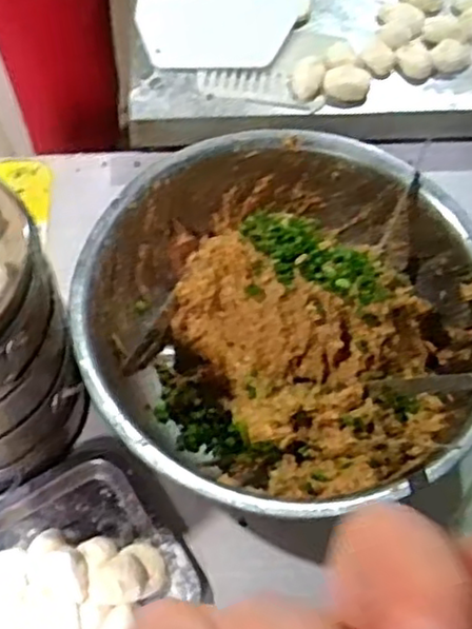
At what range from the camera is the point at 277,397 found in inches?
25.92

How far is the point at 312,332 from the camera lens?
65.8 centimetres

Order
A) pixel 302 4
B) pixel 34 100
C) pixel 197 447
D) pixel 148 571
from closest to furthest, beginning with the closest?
1. pixel 148 571
2. pixel 197 447
3. pixel 302 4
4. pixel 34 100

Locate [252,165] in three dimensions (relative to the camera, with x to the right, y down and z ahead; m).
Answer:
(0.016, -0.148, 0.738)

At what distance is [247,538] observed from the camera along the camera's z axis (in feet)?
2.145

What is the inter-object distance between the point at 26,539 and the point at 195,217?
35.9 cm

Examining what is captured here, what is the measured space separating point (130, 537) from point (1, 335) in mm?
263

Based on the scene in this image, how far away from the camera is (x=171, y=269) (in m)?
0.763

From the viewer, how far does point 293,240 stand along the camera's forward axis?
2.211ft

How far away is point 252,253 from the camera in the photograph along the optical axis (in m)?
0.663

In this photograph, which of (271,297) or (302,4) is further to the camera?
(302,4)

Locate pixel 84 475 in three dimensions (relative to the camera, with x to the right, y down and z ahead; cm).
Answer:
(-14.6, 15.5, 68.4)

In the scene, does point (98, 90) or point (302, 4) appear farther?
point (98, 90)

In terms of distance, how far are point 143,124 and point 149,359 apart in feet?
0.926

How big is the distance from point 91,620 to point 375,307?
0.359 metres

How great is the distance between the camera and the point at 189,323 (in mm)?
722

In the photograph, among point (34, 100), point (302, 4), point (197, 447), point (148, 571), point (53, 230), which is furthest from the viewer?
point (34, 100)

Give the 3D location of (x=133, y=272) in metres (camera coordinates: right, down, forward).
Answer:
(-0.103, -0.042, 0.724)

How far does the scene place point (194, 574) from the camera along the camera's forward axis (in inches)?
24.08

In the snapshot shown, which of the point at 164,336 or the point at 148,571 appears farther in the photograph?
the point at 164,336

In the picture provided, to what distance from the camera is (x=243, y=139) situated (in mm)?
715

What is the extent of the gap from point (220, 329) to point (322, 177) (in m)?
0.190

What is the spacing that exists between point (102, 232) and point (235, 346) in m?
0.165
